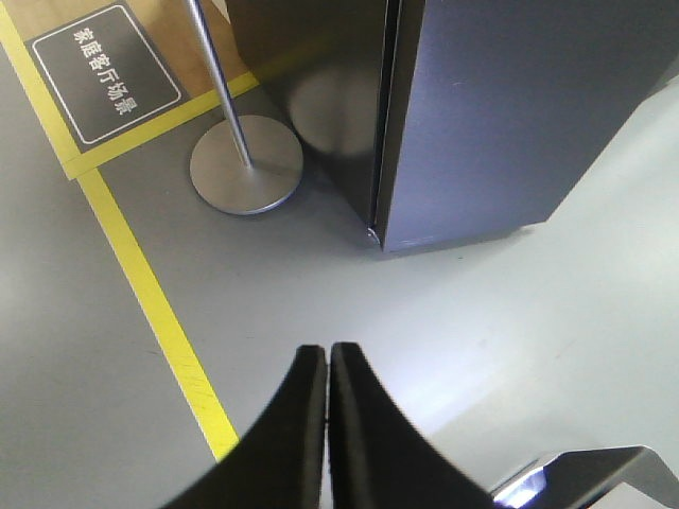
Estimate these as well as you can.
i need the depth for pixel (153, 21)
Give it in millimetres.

1421 millimetres

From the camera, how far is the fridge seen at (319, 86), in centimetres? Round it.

91 centimetres

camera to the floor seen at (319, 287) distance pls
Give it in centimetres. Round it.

110 centimetres

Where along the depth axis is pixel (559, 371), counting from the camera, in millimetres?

1026 millimetres

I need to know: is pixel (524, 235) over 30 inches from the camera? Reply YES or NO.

YES

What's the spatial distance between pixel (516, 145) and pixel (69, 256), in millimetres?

929 millimetres

